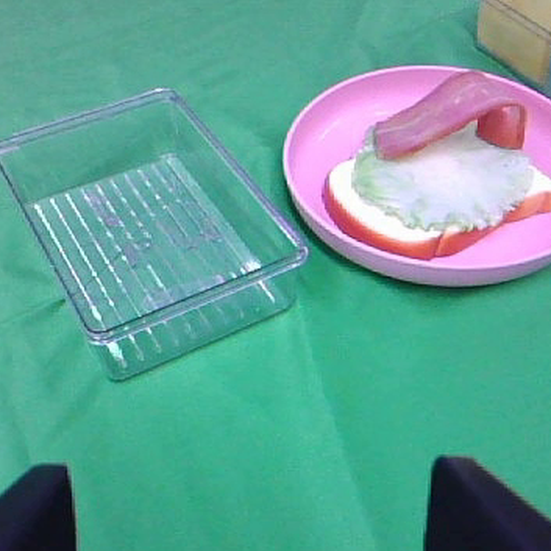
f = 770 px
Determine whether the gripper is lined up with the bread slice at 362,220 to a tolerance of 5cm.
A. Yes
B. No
B. No
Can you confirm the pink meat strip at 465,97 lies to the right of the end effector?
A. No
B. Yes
B. Yes
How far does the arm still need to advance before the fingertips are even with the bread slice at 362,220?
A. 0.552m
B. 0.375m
B. 0.375m
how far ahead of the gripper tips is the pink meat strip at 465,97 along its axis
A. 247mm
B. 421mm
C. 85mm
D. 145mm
B. 421mm
